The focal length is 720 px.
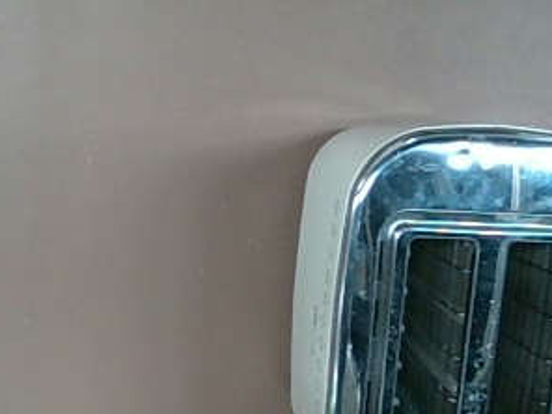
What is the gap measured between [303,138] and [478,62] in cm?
14.0

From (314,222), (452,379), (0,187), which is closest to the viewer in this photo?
(452,379)

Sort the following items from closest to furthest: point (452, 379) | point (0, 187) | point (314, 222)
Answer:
point (452, 379) → point (314, 222) → point (0, 187)

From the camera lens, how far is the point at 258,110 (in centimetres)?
54.3

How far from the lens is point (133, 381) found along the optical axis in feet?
1.829

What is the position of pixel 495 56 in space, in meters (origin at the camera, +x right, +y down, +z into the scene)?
(0.159, -0.109, 0.558)

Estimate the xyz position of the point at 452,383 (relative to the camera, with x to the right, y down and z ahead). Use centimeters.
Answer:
(9.8, 9.9, 40.7)

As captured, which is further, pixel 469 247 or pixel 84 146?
pixel 84 146

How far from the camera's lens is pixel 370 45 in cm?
54.7

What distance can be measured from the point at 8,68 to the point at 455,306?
13.88 inches

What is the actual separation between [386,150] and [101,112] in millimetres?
242

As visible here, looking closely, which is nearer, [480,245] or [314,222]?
[480,245]

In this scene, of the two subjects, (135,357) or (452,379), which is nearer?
(452,379)

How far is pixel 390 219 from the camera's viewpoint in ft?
1.234

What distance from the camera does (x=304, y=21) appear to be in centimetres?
54.0

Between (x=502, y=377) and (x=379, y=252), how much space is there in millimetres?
143

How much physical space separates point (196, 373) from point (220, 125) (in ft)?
0.638

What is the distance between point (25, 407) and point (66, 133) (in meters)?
0.220

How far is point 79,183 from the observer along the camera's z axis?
21.06 inches

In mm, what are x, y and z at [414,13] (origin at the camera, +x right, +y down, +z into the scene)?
(99, -139, 548)

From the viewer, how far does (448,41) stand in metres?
0.553

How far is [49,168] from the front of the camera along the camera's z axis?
1.743 ft

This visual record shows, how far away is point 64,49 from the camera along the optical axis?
52.3 centimetres
